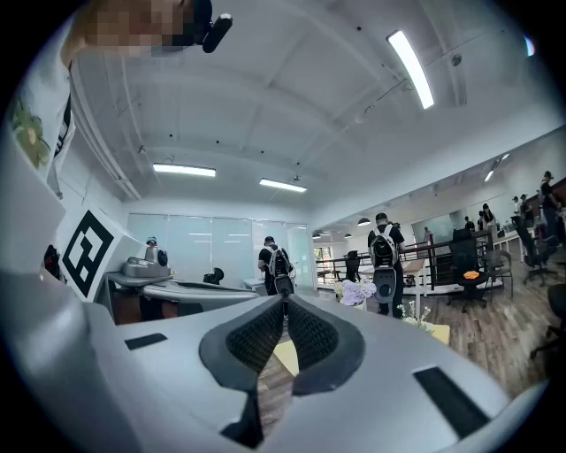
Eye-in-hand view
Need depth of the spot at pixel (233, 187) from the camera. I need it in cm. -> It's 407.6 centimetres away.
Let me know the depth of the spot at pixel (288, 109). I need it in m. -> About 2.293 metres.
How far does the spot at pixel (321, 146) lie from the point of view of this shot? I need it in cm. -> It's roughly 328.5 centimetres from the lens.
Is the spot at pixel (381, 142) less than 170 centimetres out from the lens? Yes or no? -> no
